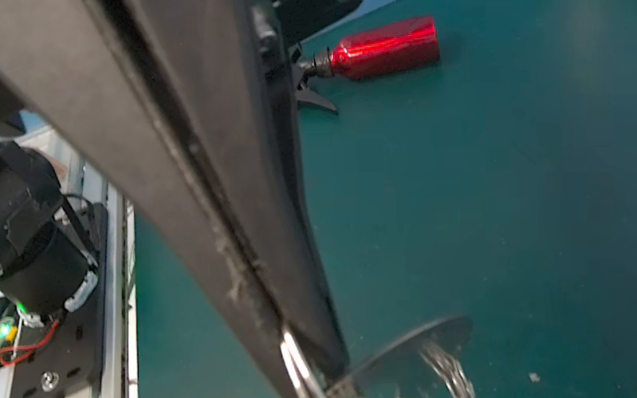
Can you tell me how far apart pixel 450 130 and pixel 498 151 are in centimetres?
5.4

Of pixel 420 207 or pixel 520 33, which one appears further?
pixel 520 33

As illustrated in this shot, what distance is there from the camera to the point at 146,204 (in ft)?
0.280

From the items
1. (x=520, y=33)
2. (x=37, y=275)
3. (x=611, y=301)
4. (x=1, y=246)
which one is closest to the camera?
(x=611, y=301)

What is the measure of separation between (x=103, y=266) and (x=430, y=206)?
0.982 feet

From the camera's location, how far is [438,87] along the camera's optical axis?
21.27 inches

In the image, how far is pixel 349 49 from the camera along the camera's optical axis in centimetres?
57.0

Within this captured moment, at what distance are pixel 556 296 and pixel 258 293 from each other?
0.323 m

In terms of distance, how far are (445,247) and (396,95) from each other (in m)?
0.197

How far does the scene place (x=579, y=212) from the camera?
1.289ft

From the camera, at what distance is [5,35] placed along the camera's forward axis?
0.261 feet

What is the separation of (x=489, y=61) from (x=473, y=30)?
0.063 metres

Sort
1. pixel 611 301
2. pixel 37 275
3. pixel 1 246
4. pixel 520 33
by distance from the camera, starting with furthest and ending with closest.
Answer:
1. pixel 520 33
2. pixel 37 275
3. pixel 1 246
4. pixel 611 301

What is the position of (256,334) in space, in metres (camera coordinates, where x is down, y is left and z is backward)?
(0.020, 0.009, -0.088)

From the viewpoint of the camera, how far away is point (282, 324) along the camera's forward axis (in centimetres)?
9.0

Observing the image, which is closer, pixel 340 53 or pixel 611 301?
pixel 611 301

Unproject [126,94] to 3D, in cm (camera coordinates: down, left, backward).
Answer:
(-1.5, 2.8, -8.1)

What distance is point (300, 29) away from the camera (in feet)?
0.442

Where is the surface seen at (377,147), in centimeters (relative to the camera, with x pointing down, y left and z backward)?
(-4.7, -5.9, -50.6)

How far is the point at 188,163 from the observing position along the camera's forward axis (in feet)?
0.277

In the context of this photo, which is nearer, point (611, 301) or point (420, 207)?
point (611, 301)

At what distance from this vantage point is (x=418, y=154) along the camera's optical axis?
0.486m

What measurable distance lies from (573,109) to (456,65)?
0.449 feet
